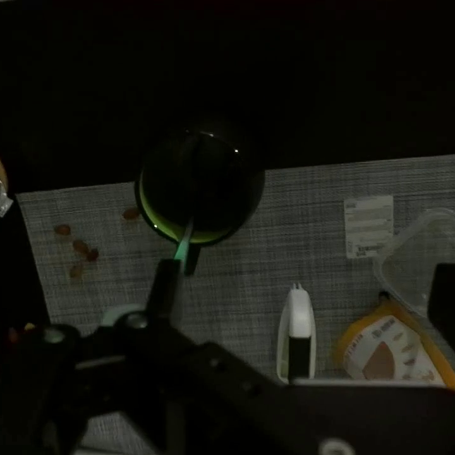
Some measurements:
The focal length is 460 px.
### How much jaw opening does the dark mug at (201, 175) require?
My estimate is 99 mm.

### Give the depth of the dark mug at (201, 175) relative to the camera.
Maybe 351 mm.

